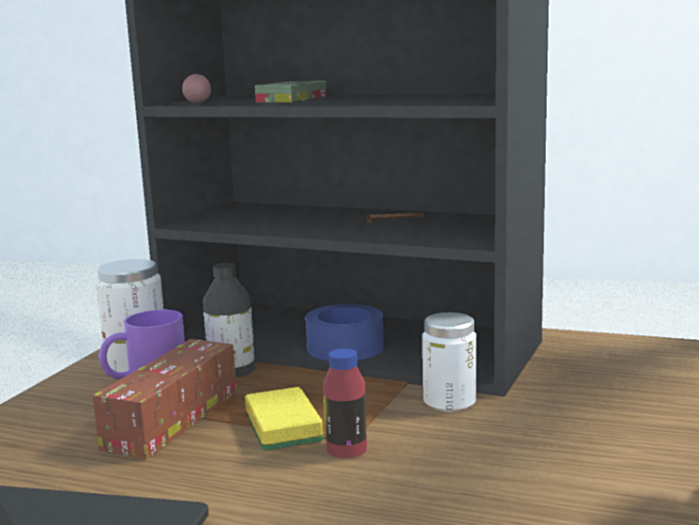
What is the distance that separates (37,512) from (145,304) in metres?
0.40

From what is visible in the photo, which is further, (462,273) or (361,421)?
(462,273)

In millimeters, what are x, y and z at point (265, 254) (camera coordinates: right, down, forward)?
(-139, -12, 1437)

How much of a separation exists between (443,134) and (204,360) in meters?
0.48

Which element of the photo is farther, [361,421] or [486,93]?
[486,93]

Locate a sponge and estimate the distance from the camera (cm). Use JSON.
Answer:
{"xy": [283, 418], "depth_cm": 98.2}

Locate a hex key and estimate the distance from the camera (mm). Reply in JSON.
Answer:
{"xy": [393, 216], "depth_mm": 1256}

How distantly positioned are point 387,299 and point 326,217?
0.17 meters

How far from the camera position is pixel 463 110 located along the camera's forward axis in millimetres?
1019

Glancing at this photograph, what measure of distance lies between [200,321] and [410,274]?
338 millimetres

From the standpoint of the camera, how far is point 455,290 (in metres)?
1.31

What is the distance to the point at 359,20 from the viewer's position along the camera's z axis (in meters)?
1.27

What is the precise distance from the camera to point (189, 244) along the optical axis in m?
1.33

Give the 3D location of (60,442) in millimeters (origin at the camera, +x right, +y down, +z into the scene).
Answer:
(-334, 208, 1006)

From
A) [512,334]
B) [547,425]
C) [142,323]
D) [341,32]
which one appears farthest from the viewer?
[341,32]

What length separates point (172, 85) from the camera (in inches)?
49.66

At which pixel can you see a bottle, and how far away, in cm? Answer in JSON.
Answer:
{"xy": [230, 316], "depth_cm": 115.3}

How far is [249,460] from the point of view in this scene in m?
0.94

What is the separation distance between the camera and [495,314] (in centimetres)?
106.3

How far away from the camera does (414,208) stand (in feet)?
4.29
